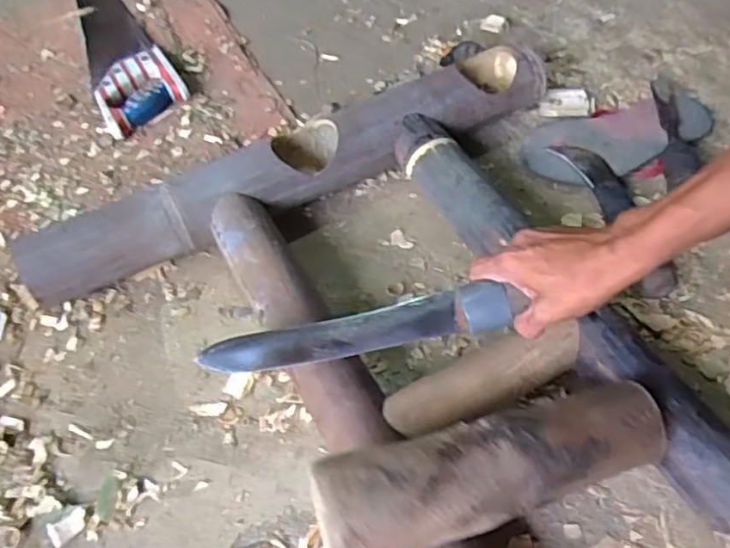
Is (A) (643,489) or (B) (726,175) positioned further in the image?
(A) (643,489)

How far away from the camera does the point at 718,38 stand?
0.808m

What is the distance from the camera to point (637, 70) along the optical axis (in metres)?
0.798

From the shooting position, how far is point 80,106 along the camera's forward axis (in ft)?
2.692

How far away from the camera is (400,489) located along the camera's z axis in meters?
0.397

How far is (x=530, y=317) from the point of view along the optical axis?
18.15 inches

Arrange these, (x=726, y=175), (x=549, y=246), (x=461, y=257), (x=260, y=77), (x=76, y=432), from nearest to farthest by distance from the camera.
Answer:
1. (x=726, y=175)
2. (x=549, y=246)
3. (x=76, y=432)
4. (x=461, y=257)
5. (x=260, y=77)

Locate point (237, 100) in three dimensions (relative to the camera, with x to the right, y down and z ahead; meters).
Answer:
(-0.166, -0.226, 0.815)

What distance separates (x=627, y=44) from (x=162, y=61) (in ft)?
2.034

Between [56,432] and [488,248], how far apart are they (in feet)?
1.428

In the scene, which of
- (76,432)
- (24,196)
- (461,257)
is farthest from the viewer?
(24,196)

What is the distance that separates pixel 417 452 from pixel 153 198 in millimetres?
373

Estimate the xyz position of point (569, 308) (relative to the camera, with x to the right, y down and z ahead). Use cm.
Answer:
(14.5, 2.4, 44.3)

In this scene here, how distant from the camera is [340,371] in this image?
0.519 m

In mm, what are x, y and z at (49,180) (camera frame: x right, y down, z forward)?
(-375, -111, 744)

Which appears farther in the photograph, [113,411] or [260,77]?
[260,77]

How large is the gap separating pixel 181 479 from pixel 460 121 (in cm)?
47.3

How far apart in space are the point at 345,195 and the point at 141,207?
0.223 metres

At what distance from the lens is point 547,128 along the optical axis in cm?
73.0

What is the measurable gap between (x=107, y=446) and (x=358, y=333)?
0.261 metres

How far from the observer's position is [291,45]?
88.0 cm

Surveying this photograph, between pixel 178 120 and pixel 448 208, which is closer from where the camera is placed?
pixel 448 208

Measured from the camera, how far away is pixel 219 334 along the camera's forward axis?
628 millimetres
